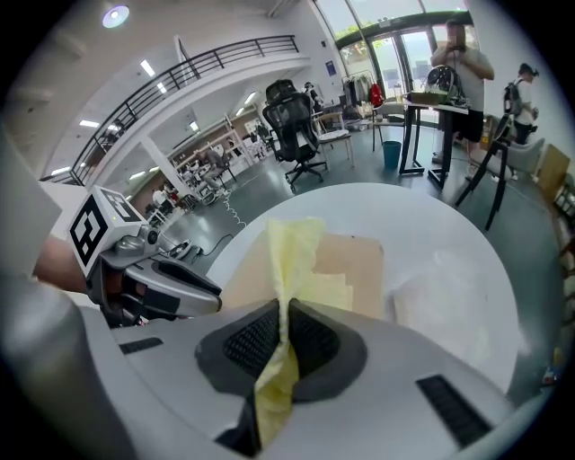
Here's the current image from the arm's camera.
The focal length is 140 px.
Relative to the camera, the yellow cloth near x=295, y=247 sits at a depth of 4.3 inches.
The point at x=166, y=168 appears at a camera distance of 101.8 inches.
From the viewpoint of this photo, the point at x=402, y=255 is 5.8 inches away.
Seen from the camera, of the point at x=251, y=225 and the point at x=282, y=183 the further one is the point at x=282, y=183.
The camera is separated from the point at x=210, y=236 by 68.9 inches.
The distance from the camera to the point at x=218, y=237 is 64.9 inches.
The depth of the point at x=350, y=224 is 8.4 inches.
